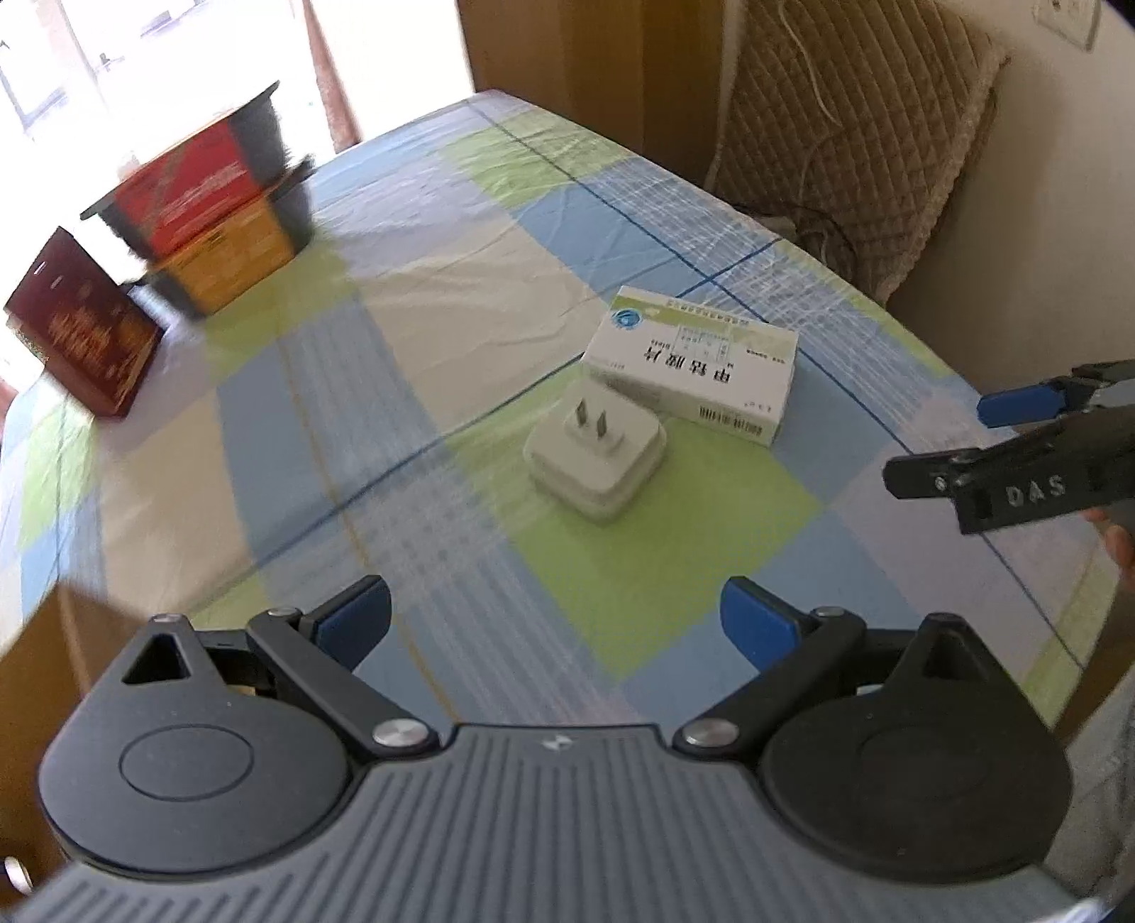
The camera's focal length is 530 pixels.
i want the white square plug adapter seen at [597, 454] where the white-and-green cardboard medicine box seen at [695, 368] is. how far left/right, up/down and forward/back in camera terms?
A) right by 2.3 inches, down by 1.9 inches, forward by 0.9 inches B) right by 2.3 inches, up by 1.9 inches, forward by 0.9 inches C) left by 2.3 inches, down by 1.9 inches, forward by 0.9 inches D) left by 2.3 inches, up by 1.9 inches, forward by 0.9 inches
B
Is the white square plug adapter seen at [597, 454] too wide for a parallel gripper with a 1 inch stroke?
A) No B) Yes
B
